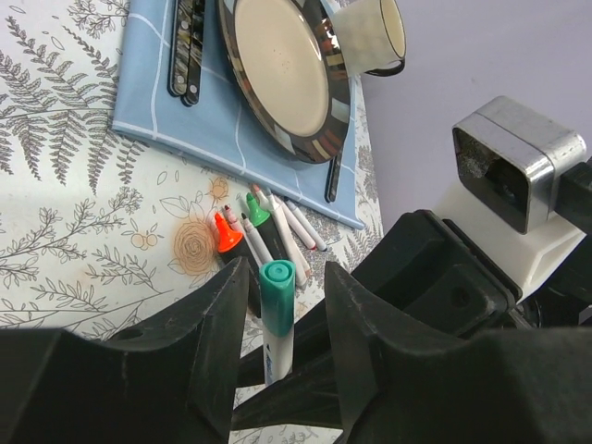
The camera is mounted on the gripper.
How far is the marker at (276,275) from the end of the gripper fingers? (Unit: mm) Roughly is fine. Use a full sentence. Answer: The gap from the gripper tips to the marker at (276,275) is around 31 mm.
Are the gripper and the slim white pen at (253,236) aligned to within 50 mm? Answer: No
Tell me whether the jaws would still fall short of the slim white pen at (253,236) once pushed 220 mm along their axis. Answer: No
